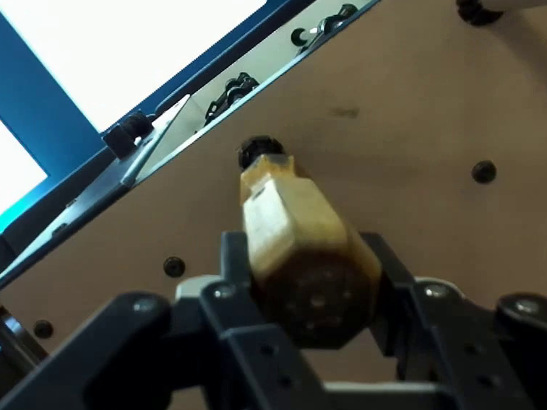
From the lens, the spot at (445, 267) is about 36.2 centimeters away.
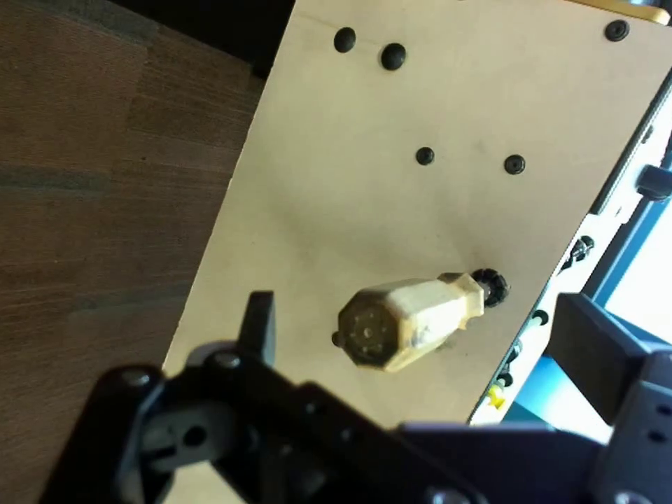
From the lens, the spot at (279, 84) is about 47.2 centimeters away.
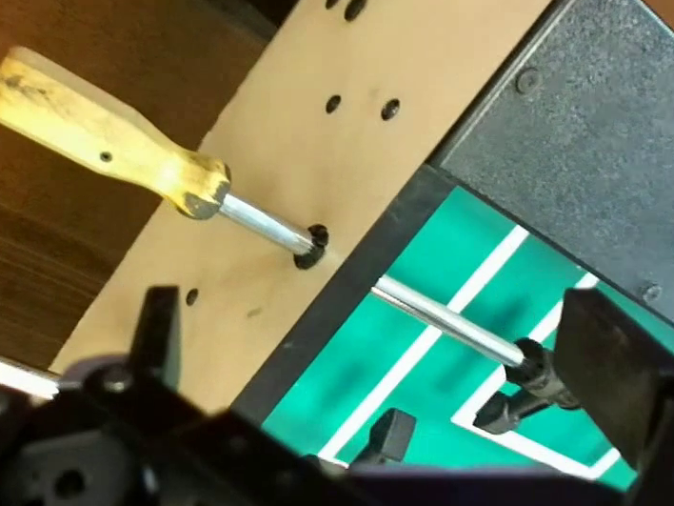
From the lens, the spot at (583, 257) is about 43.3 centimeters away.
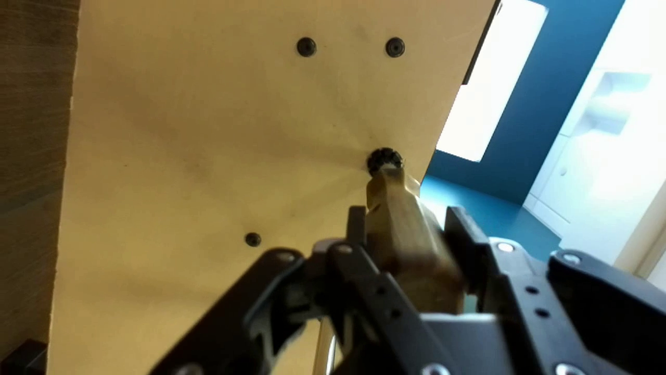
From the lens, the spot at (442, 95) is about 29.6 centimeters away.
